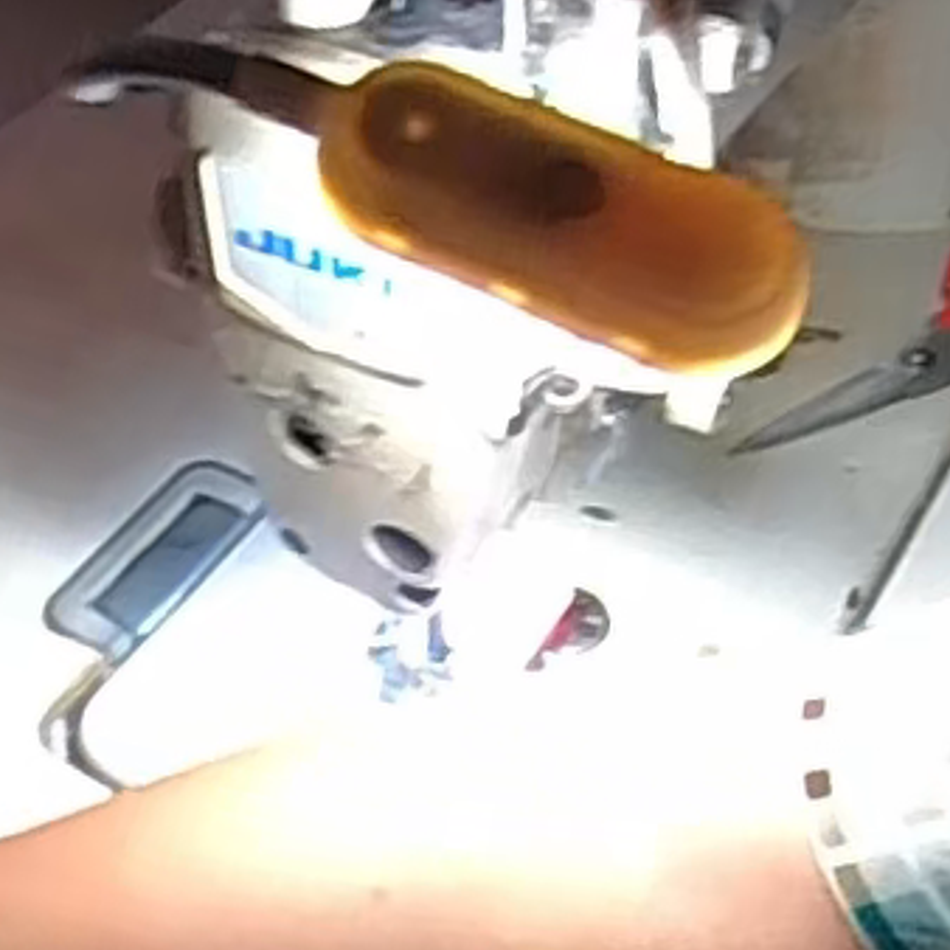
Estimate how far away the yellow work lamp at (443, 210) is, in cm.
25.2
